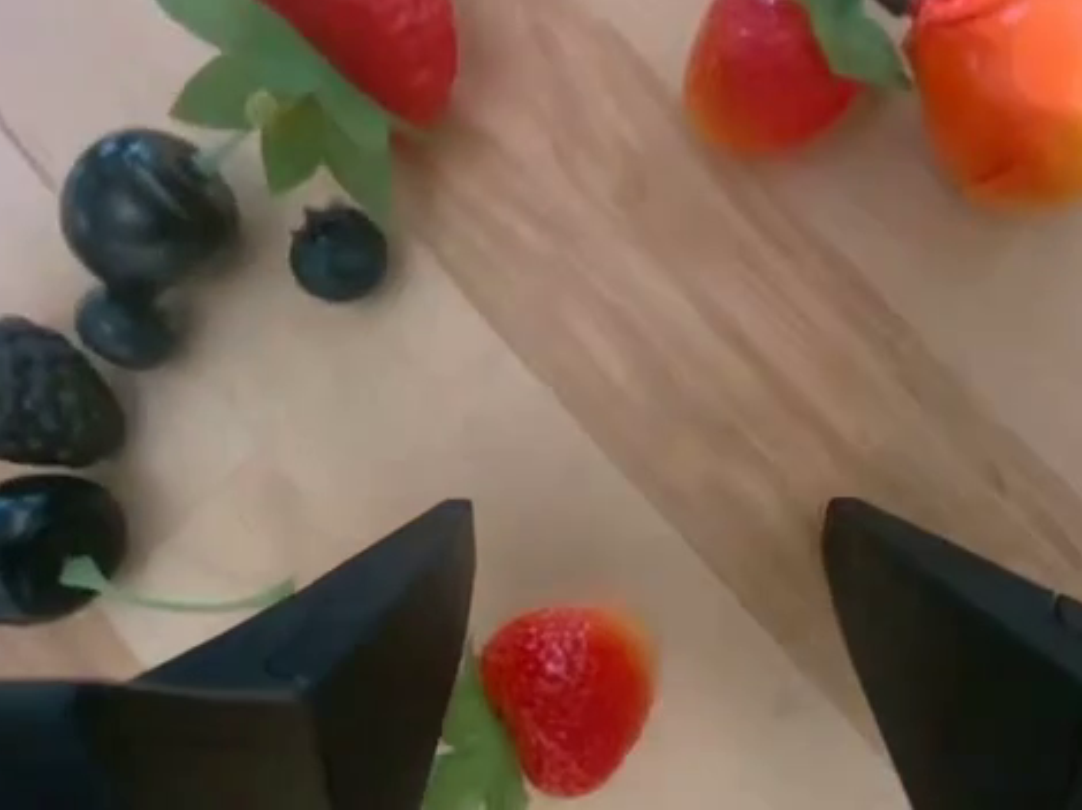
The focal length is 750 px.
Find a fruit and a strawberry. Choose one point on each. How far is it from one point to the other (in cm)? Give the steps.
Fruit: pixel (567, 659), depth: about 10.3 cm
Strawberry: pixel (765, 93), depth: about 10.0 cm
Offset in the image plane: about 8.2 cm
Depth offset = 10.3 - 10.0 = 0.3 cm
Straight-line distance = sqrt(offset in the image plane^2 + depth offset^2) = sqrt(8.2^2 + 0.3^2) = 8.2 cm
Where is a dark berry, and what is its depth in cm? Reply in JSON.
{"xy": [19, 403], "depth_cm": 11.9}
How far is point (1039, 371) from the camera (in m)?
0.104
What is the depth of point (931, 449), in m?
0.107
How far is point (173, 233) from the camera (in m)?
0.114
